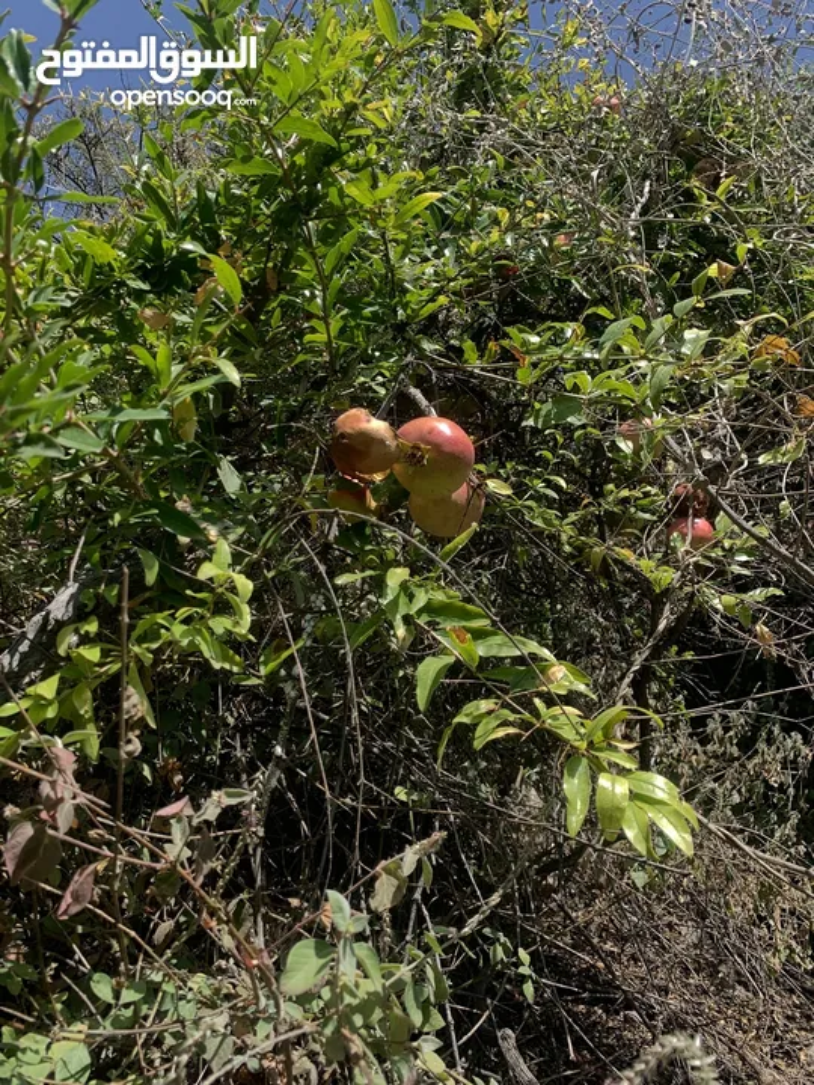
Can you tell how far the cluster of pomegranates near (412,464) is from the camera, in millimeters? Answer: 1205 mm
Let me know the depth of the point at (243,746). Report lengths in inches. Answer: 54.2 in
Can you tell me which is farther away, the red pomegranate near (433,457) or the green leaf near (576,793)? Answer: the red pomegranate
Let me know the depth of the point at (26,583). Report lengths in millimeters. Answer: 1291 mm
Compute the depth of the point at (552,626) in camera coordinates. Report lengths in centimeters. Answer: 159.1 cm
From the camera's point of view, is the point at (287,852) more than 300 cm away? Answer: no
